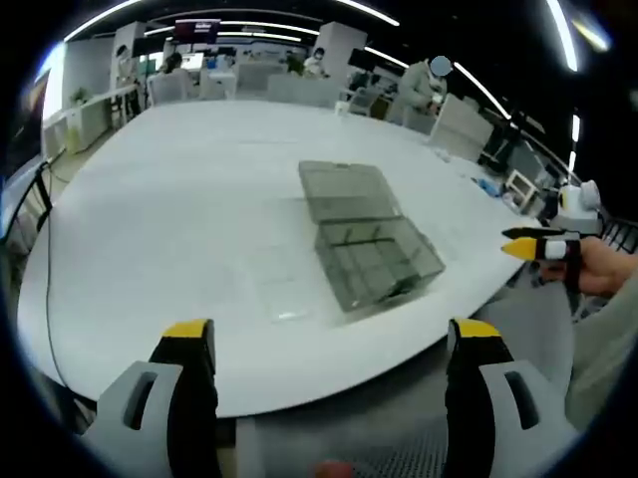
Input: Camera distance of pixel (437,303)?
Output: around 285 mm
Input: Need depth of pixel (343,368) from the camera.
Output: around 191 mm
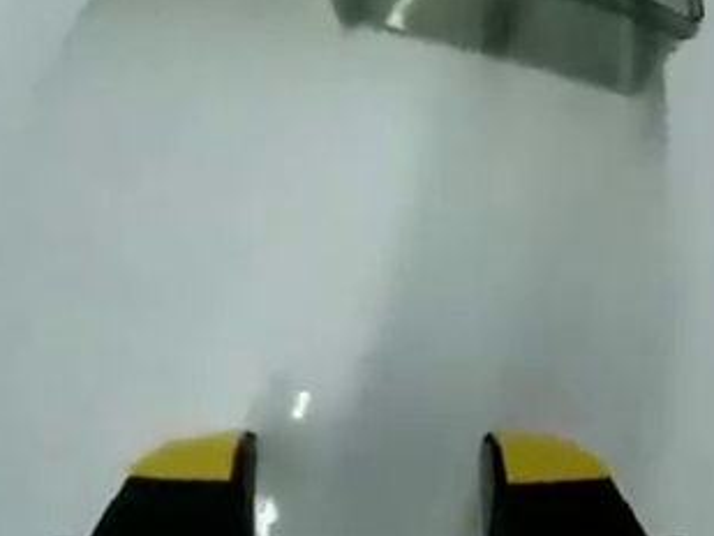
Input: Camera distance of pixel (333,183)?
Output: around 146 mm
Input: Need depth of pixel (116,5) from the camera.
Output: around 168 mm
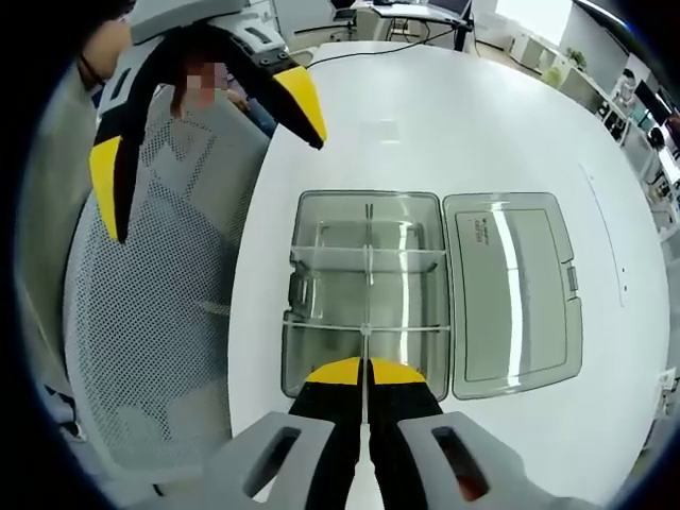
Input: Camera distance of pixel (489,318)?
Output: around 146 mm
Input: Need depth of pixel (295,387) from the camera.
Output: around 133 mm
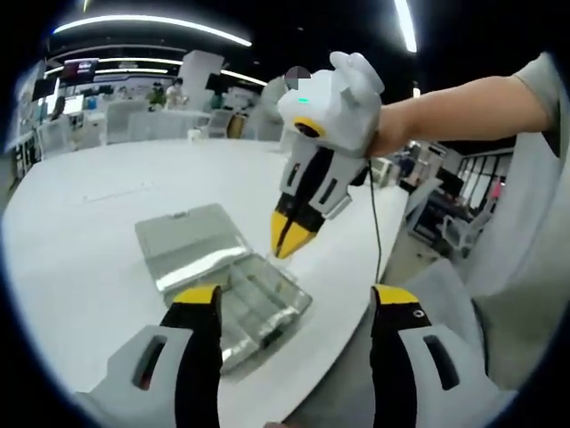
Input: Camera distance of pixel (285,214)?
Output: around 197 mm
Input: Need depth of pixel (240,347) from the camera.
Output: around 153 mm
